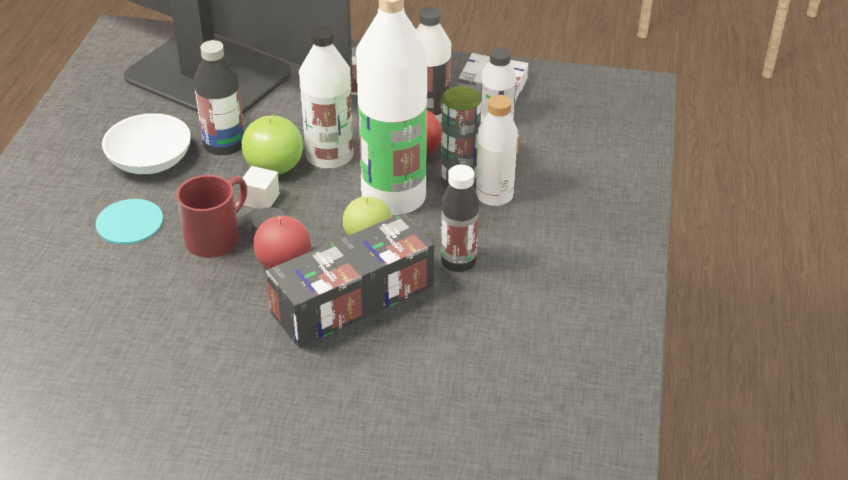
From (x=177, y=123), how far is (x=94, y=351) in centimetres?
41.7

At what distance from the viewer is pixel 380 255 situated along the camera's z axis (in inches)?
57.69

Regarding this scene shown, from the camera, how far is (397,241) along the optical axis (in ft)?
4.870

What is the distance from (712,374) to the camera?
2.557 m

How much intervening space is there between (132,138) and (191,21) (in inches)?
7.68

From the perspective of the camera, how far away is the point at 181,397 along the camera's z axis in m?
1.392

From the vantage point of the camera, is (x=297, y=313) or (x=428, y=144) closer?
(x=297, y=313)

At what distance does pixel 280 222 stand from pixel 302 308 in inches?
5.85

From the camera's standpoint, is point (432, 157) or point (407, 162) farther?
point (432, 157)

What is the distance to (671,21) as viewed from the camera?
3597mm

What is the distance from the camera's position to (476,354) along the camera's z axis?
1.445 metres

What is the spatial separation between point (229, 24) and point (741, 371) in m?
1.375

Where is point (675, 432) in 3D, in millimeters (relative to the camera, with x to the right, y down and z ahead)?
(507, 388, 2440)

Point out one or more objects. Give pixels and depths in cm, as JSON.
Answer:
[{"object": "box", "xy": [350, 279], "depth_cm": 143.4}, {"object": "mug", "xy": [212, 223], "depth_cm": 153.1}]

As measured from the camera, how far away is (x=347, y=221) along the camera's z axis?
1.559m

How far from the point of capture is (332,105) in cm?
163.7

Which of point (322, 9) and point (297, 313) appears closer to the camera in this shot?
point (297, 313)

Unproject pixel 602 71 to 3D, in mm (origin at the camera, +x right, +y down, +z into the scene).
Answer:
(279, -263, 1892)
